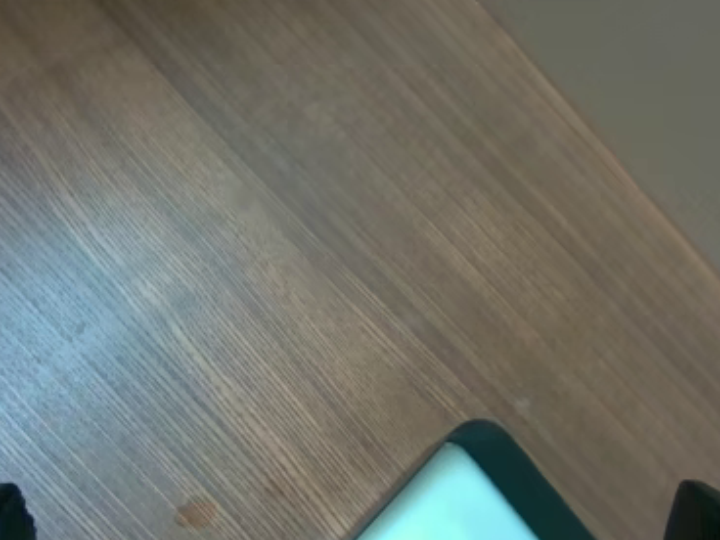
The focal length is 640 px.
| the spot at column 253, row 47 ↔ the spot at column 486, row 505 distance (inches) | 13.2 |
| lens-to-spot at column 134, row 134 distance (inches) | 15.2 |
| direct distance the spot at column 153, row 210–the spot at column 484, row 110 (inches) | 10.5 |
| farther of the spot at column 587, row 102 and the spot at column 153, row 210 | spot at column 587, row 102 |
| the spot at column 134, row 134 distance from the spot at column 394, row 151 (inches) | 6.9 |
